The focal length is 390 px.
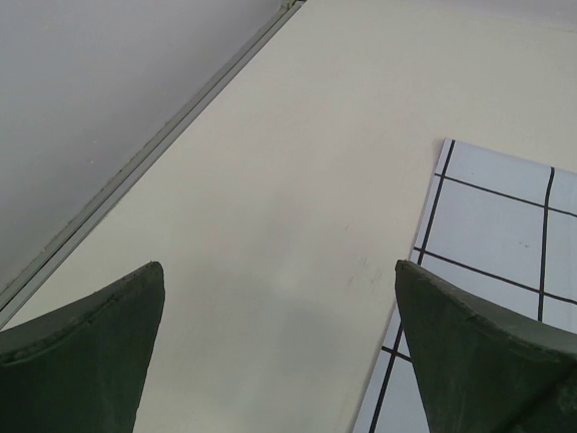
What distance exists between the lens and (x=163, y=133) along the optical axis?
432mm

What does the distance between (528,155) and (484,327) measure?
1.077 feet

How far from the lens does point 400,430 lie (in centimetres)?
21.7

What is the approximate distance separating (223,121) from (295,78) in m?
0.101

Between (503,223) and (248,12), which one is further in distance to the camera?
(248,12)

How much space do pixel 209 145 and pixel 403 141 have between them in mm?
180

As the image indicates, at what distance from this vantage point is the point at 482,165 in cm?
34.5

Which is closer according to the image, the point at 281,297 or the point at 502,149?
the point at 281,297

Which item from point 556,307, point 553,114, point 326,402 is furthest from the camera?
point 553,114

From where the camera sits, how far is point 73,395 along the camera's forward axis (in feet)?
0.276

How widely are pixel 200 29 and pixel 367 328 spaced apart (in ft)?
1.253

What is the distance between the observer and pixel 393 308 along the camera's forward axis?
0.263 meters

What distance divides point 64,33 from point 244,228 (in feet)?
0.684

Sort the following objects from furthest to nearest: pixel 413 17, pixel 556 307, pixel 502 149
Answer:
pixel 413 17 > pixel 502 149 > pixel 556 307

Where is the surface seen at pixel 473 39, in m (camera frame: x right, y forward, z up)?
(0.225, 0.478, 0.216)

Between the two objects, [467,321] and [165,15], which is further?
[165,15]

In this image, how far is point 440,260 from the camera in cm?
28.6

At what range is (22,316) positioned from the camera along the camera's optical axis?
10.25 inches

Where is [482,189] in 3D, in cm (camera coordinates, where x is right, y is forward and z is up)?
(16.2, 32.7, 2.2)

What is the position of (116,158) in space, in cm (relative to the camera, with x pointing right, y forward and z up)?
(-17.5, 39.5, 5.9)

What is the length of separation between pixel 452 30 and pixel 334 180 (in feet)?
1.003

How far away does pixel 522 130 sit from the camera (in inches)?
14.70

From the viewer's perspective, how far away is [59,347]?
0.079m
